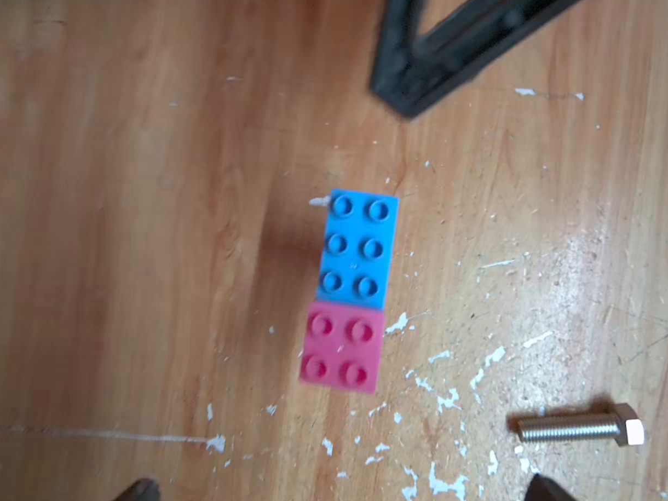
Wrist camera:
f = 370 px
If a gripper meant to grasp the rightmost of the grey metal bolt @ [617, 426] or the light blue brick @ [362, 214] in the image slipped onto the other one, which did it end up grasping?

the light blue brick

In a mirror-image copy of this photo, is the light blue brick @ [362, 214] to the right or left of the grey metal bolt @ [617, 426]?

right

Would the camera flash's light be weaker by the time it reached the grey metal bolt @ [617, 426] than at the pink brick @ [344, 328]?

yes

